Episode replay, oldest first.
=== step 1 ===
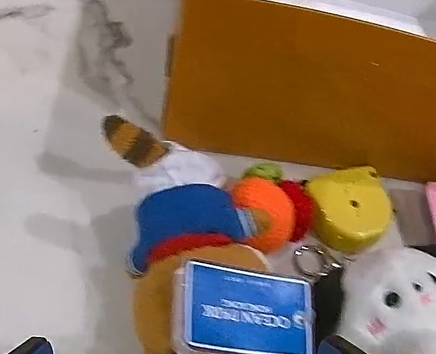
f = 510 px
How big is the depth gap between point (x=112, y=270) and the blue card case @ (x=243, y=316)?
Point (x=112, y=270) sits 0.061 meters further back.

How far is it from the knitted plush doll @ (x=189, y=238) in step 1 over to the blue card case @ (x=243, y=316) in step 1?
Roughly 0.044 meters.

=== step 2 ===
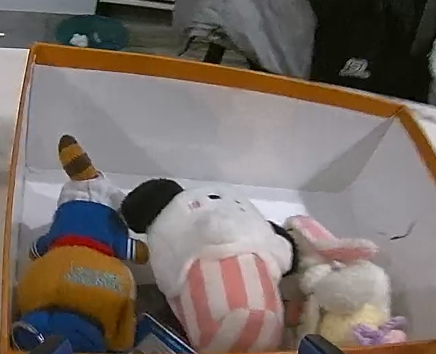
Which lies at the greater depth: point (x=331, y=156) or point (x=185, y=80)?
The farther one is point (x=331, y=156).

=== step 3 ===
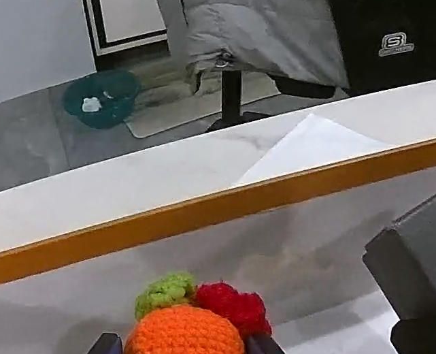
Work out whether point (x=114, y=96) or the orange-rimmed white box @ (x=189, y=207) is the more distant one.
The farther one is point (x=114, y=96).

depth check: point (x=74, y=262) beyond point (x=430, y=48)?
No

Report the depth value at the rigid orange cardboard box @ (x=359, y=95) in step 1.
Estimated at 0.247 meters.

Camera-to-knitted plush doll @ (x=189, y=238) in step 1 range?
Around 0.212 meters.

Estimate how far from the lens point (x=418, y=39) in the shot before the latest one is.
0.669 meters from the camera.

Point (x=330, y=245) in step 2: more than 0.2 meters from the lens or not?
Yes

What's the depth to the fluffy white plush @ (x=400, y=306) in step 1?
Close to 0.197 meters.

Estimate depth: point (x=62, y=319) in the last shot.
Close to 0.191 meters.

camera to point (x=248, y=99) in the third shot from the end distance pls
I'd estimate 0.255 meters.

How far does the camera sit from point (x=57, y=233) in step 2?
It's 0.269 meters away.

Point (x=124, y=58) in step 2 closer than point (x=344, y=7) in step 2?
Yes

